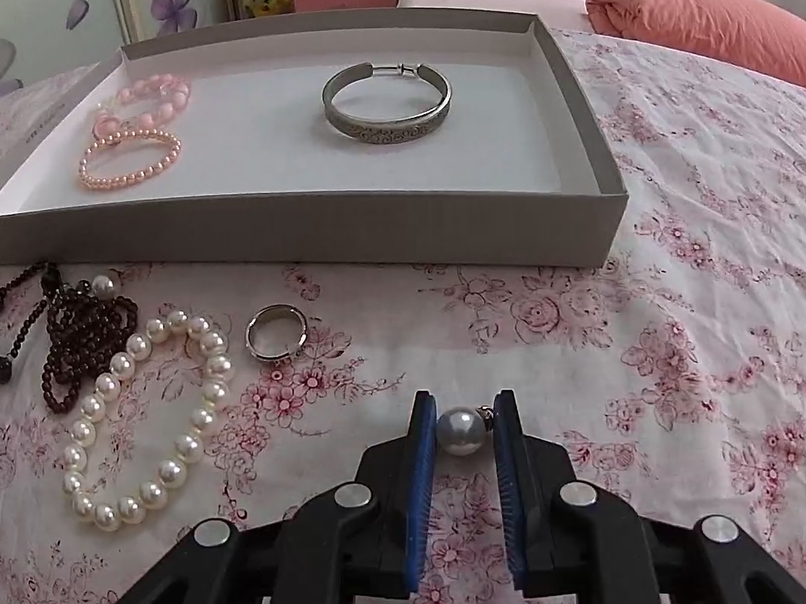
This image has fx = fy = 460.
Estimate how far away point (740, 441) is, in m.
0.126
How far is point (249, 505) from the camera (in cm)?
10.7
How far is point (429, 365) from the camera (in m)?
0.140
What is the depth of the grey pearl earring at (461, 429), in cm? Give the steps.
Physical span ~ 1.3 cm
Edge pixels: (461, 407), (461, 456)
Span in pixels = 456 - 407 = 49 px
Distance from the camera = focal length * physical span / span in pixels = 460 * 1.3 / 49 = 12.2 cm
